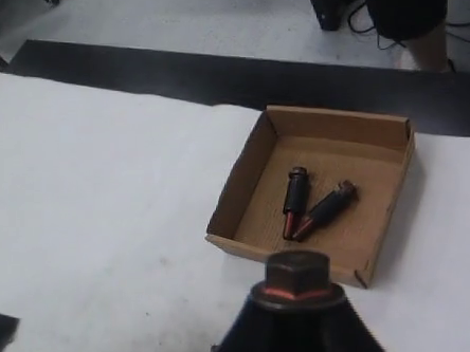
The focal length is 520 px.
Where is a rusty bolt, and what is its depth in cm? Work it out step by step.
Position in the image: (294, 273)
Edges: (266, 273), (329, 276)
Size in the image = √((329 − 266)² + (276 − 273)²) = 63 px
Real size ≈ 1.3 cm
Distance from the camera = focal length × real size / size in the image = 520 × 1.3 / 63 = 10.7 cm
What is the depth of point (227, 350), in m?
0.089
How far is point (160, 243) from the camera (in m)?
0.541
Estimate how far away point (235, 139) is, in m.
0.577
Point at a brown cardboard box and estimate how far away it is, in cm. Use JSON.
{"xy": [365, 149], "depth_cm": 50.9}
